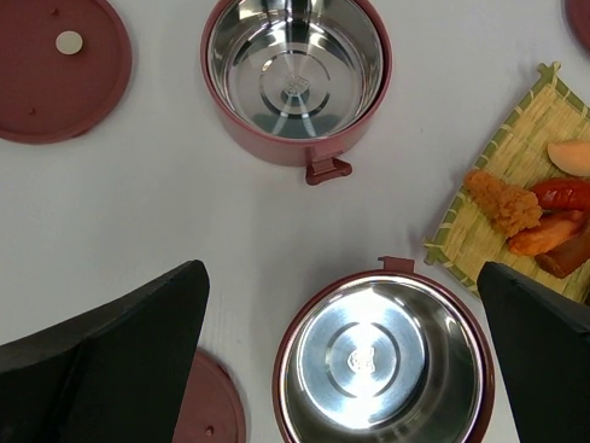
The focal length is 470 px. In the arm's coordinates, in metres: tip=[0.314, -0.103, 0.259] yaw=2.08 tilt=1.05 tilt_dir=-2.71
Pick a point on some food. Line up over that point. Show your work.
Food: pixel (513, 210)
Going straight down, the gripper lands at: (307, 291)
Gap right in the picture ≈ 0.165 m
Gap up in the picture ≈ 0.067 m
Picture right, in the arm's axes = (cos(yaw), sin(yaw)) = (cos(2.08), sin(2.08)) = (-0.487, 0.873)
Picture up, in the arm's axes = (-sin(yaw), cos(yaw)) = (-0.873, -0.487)
Move = gap right × picture right + gap up × picture up = 0.165 × (-0.487, 0.873) + 0.067 × (-0.873, -0.487) = (-0.139, 0.111) m
New position = tip + move = (0.314, -0.103) + (-0.139, 0.111) = (0.175, 0.008) m
Distance to move = √((-0.139)² + 0.111²) = 0.178 m
Lined up to begin with (within 0.02 m)? 0.178 ≥ 0.02, so no
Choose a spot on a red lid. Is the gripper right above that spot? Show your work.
Red lid: pixel (39, 87)
Going straight down, the gripper lands at: (307, 291)
Gap right in the picture ≈ -0.225 m
Gap up in the picture ≈ 0.162 m
Picture right, in the arm's axes = (cos(yaw), sin(yaw)) = (cos(2.08), sin(2.08)) = (-0.487, 0.873)
Picture up, in the arm's axes = (-sin(yaw), cos(yaw)) = (-0.873, -0.487)
Move = gap right × picture right + gap up × picture up = -0.225 × (-0.487, 0.873) + 0.162 × (-0.873, -0.487) = (-0.032, -0.275) m
New position = tip + move = (0.314, -0.103) + (-0.032, -0.275) = (0.282, -0.378) m
Distance to move = √((-0.032)² + (-0.275)²) = 0.277 m
Lined up (within 0.02 m)? 0.277 ≥ 0.02, so no
